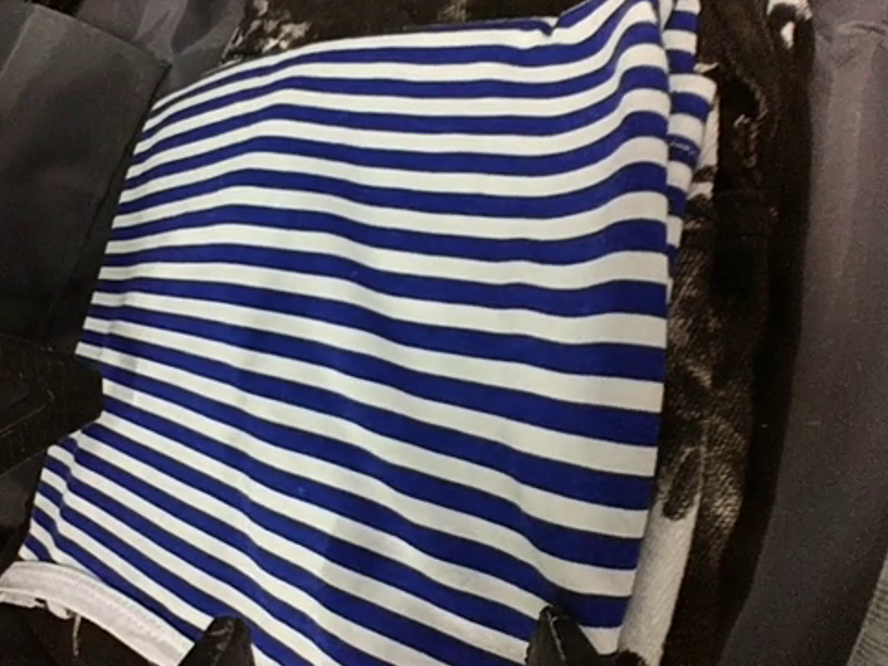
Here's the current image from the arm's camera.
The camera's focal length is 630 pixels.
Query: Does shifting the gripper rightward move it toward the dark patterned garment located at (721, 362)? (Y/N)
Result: Y
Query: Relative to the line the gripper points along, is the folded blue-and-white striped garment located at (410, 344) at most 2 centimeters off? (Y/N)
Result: N
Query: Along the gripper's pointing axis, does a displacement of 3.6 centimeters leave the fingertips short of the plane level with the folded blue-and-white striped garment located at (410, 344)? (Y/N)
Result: Y
